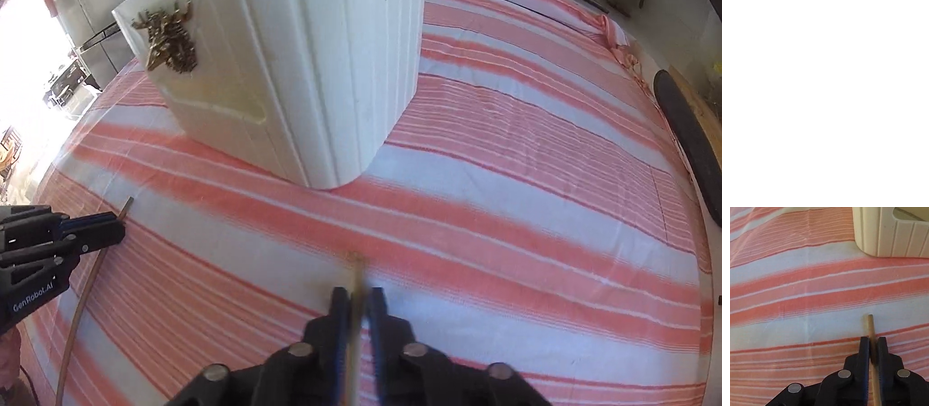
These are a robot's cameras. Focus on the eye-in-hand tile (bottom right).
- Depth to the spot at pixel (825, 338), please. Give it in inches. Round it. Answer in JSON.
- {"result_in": 5}
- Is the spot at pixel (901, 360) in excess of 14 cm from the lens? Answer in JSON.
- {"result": false}
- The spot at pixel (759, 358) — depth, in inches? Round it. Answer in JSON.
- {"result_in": 5}
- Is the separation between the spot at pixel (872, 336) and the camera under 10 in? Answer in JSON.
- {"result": true}
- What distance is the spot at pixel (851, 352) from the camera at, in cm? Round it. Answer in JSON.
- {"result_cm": 12}
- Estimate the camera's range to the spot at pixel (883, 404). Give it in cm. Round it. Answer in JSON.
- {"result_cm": 7}
